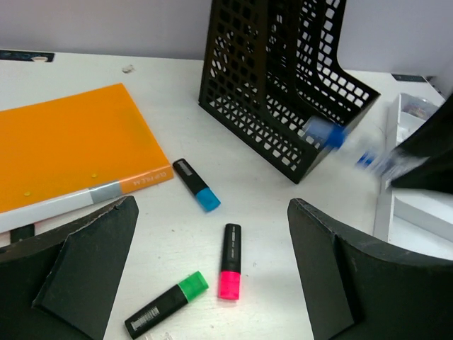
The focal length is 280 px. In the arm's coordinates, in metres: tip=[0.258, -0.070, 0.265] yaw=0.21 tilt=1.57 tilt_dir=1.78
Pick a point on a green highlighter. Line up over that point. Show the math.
Green highlighter: pixel (167, 304)
Where the gripper would land: (180, 312)
Error right in the picture: about -0.016 m
Error up in the picture: about 0.005 m
Picture right, in the arm's axes = (cos(yaw), sin(yaw)) = (cos(0.21), sin(0.21)) = (0.978, 0.208)
Picture up, in the arm's axes = (-sin(yaw), cos(yaw)) = (-0.208, 0.978)
Move = error right * picture right + error up * picture up = -0.016 * (0.978, 0.208) + 0.005 * (-0.208, 0.978) = (-0.017, 0.002) m
New position = tip + move = (0.258, -0.070) + (-0.017, 0.002) = (0.241, -0.068) m
Length of the move = sqrt((-0.017)^2 + 0.002^2) = 0.017 m
Already lined up (within 0.02 m)? 0.017 < 0.02, so yes
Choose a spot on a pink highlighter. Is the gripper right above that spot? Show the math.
Pink highlighter: pixel (229, 261)
Where the gripper would land: (180, 312)
Error right in the picture: about 0.059 m
Error up in the picture: about 0.063 m
Picture right, in the arm's axes = (cos(yaw), sin(yaw)) = (cos(0.21), sin(0.21)) = (0.978, 0.208)
Picture up, in the arm's axes = (-sin(yaw), cos(yaw)) = (-0.208, 0.978)
Move = error right * picture right + error up * picture up = 0.059 * (0.978, 0.208) + 0.063 * (-0.208, 0.978) = (0.045, 0.074) m
New position = tip + move = (0.258, -0.070) + (0.045, 0.074) = (0.303, 0.004) m
Length of the move = sqrt(0.045^2 + 0.074^2) = 0.087 m
Lined up (within 0.02 m)? 0.087 >= 0.02, so no
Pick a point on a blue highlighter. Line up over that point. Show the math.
Blue highlighter: pixel (197, 185)
Where the gripper would land: (180, 312)
Error right in the picture: about 0.008 m
Error up in the picture: about 0.179 m
Picture right, in the arm's axes = (cos(yaw), sin(yaw)) = (cos(0.21), sin(0.21)) = (0.978, 0.208)
Picture up, in the arm's axes = (-sin(yaw), cos(yaw)) = (-0.208, 0.978)
Move = error right * picture right + error up * picture up = 0.008 * (0.978, 0.208) + 0.179 * (-0.208, 0.978) = (-0.029, 0.177) m
New position = tip + move = (0.258, -0.070) + (-0.029, 0.177) = (0.229, 0.107) m
Length of the move = sqrt((-0.029)^2 + 0.177^2) = 0.179 m
Already lined up (within 0.02 m)? 0.179 >= 0.02, so no
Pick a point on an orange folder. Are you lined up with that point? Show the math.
Orange folder: pixel (71, 149)
Where the gripper would land: (180, 312)
Error right in the picture: about -0.196 m
Error up in the picture: about 0.222 m
Picture right, in the arm's axes = (cos(yaw), sin(yaw)) = (cos(0.21), sin(0.21)) = (0.978, 0.208)
Picture up, in the arm's axes = (-sin(yaw), cos(yaw)) = (-0.208, 0.978)
Move = error right * picture right + error up * picture up = -0.196 * (0.978, 0.208) + 0.222 * (-0.208, 0.978) = (-0.238, 0.176) m
New position = tip + move = (0.258, -0.070) + (-0.238, 0.176) = (0.020, 0.106) m
Length of the move = sqrt((-0.238)^2 + 0.176^2) = 0.296 m
Lined up (within 0.02 m)? 0.296 >= 0.02, so no
